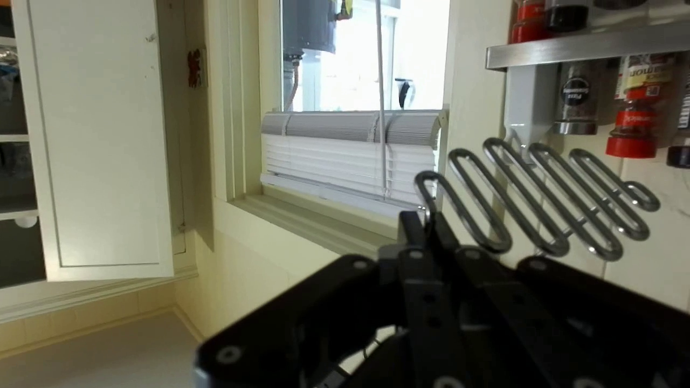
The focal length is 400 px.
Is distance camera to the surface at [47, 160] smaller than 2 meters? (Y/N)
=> Y
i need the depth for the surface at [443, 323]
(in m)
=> 0.088
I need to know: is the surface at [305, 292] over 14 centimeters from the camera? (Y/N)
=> N
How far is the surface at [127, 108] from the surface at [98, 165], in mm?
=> 207
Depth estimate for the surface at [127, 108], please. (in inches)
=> 48.6
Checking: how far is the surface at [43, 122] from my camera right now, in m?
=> 1.204
